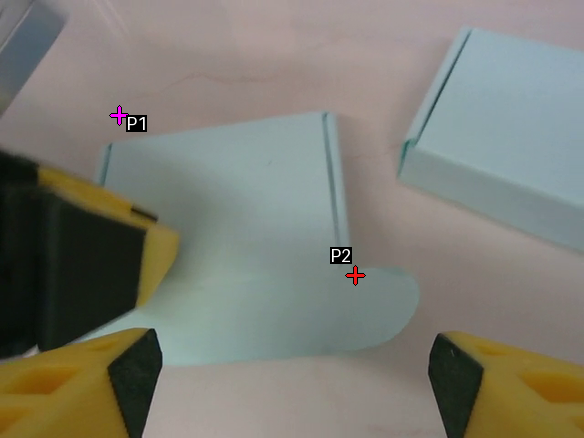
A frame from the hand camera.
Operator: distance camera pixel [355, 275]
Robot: 0.175 m
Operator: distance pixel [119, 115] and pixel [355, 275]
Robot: 0.243 m
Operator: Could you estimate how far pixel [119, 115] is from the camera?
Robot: 0.299 m
